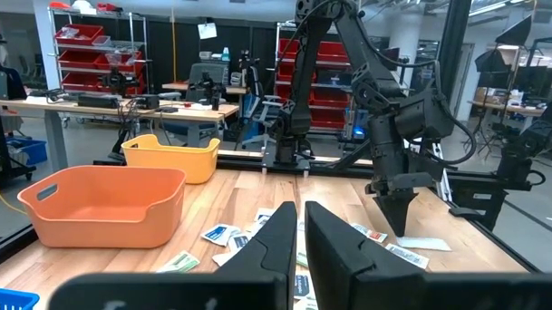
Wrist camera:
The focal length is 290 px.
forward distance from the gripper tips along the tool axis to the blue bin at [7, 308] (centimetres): 10.0
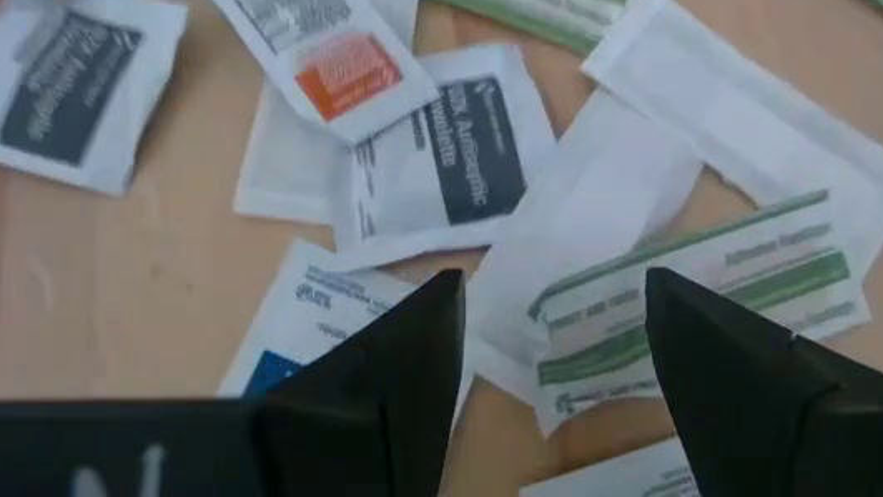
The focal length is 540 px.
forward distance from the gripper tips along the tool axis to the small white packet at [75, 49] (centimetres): 3.7
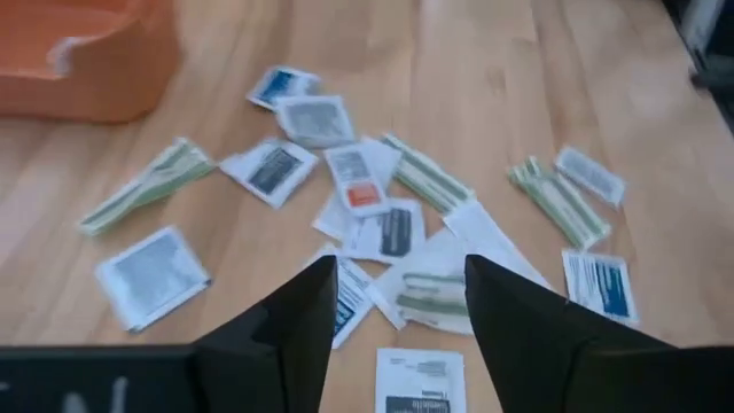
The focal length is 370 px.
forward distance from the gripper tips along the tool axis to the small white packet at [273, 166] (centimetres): 16.5
